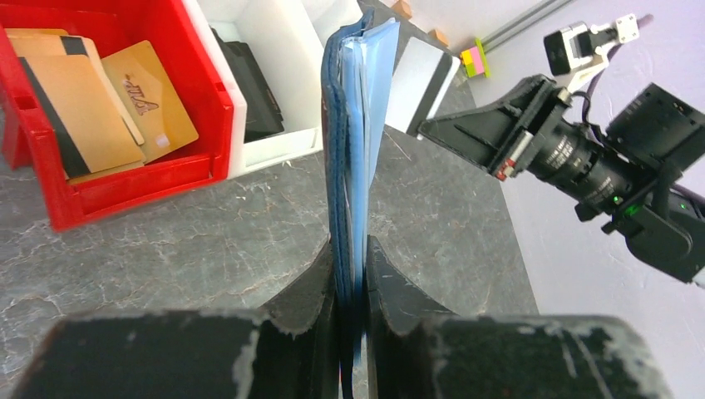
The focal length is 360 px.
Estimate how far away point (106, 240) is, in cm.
24.9
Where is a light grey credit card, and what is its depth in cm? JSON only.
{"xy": [420, 79], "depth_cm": 35.1}
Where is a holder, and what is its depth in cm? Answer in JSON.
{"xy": [353, 125], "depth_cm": 8.7}
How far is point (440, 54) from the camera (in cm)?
34.4
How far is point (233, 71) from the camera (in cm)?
34.8
